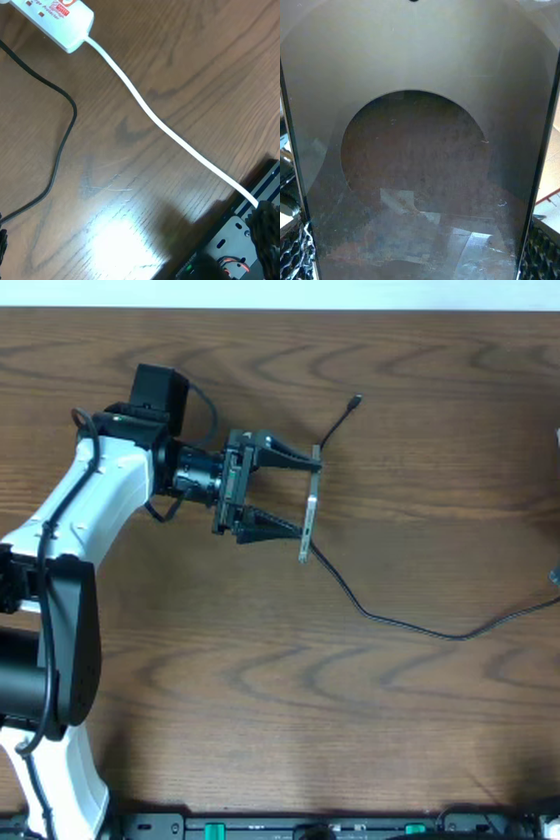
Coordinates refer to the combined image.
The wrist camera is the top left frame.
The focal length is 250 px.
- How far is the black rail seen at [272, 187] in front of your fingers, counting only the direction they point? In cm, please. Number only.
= 23.5
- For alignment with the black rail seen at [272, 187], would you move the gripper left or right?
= right
